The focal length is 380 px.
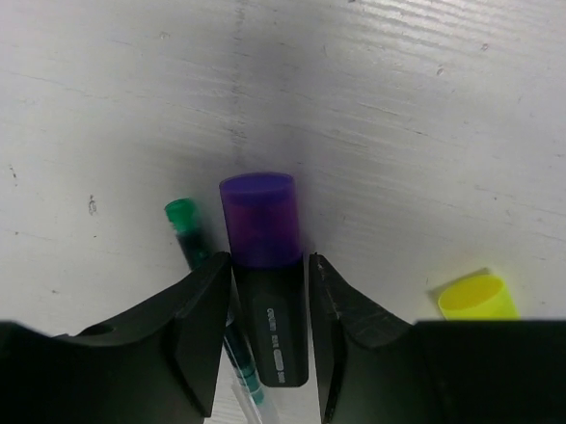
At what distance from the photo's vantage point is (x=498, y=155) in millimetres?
130

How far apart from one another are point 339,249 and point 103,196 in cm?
9.5

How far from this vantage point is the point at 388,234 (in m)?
0.147

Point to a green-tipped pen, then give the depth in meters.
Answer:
[183, 221], 0.142 meters

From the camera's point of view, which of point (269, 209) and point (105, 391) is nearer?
point (105, 391)

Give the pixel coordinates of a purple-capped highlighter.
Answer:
(258, 211)

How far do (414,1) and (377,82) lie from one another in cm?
2.4

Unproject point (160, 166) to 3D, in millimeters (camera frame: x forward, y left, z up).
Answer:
(139, 45, 17)

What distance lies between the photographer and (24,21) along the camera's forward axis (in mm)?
118

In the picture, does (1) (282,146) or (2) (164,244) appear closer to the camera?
(1) (282,146)

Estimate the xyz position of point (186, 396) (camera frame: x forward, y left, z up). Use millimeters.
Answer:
(85, 22, -42)

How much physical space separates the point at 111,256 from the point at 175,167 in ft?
0.173

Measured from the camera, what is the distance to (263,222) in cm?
12.7

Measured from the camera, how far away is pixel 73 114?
0.431ft

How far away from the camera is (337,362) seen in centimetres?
7.0

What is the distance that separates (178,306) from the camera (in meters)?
0.090

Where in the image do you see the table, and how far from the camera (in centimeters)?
[415,81], 12.0 centimeters

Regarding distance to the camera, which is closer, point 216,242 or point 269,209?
point 269,209

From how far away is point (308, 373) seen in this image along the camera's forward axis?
169mm

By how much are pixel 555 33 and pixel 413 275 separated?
9.4 cm
